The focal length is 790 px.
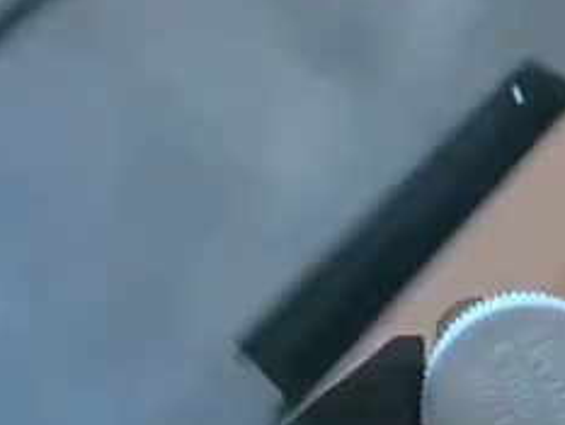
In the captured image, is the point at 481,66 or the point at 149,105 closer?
the point at 481,66

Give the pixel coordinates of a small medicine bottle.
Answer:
(527, 401)

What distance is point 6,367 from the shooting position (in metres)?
1.444

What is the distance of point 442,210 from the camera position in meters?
0.855

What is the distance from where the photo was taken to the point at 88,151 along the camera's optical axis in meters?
1.562

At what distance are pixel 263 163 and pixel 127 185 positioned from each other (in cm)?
25.1

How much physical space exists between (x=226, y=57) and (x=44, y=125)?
36.3 cm

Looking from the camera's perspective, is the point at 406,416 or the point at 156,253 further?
the point at 156,253

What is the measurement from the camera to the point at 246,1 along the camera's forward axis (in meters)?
1.596

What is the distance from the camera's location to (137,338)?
4.563ft

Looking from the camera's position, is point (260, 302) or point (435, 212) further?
point (260, 302)

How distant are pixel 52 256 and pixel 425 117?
0.701 meters

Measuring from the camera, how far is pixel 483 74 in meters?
1.389

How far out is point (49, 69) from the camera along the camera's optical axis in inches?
65.35

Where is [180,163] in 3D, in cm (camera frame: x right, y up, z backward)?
(-17.3, 8.6, -149.4)

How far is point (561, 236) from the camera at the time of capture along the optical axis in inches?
10.83

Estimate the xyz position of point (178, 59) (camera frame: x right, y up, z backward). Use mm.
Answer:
(-187, 290, -1587)

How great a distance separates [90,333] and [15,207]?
11.73 inches
